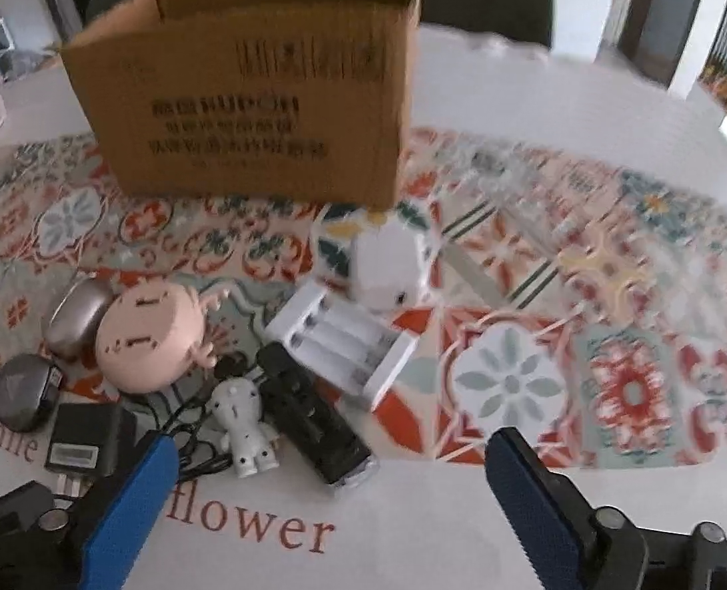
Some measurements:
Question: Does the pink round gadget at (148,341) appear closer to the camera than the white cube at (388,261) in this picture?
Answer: Yes

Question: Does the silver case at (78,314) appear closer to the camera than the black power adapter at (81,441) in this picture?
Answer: No

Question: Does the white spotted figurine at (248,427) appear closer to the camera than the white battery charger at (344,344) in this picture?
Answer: Yes

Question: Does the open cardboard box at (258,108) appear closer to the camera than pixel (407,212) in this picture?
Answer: Yes

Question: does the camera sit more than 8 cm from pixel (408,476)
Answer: Yes

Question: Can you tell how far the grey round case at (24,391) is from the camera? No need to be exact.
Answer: 18 cm

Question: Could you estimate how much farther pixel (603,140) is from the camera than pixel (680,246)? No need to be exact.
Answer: 8 cm

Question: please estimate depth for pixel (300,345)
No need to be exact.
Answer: 23 cm

